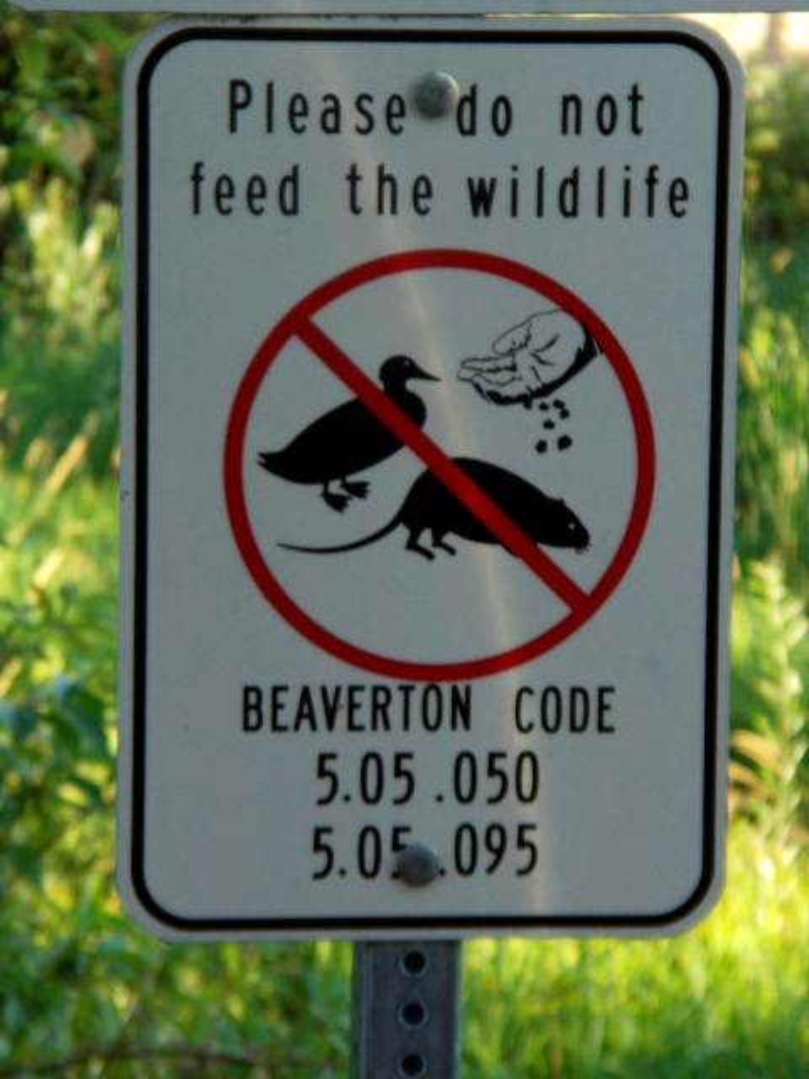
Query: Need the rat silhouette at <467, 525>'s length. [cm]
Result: 14.6 cm.
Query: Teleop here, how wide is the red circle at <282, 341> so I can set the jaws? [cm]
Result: 21.5 cm.
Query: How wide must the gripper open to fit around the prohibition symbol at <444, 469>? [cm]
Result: 21.3 cm.
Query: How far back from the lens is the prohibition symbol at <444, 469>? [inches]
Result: 49.6 in.
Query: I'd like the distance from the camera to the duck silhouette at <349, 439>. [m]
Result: 1.262 m.
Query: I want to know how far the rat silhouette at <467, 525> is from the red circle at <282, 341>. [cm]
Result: 12.9 cm.
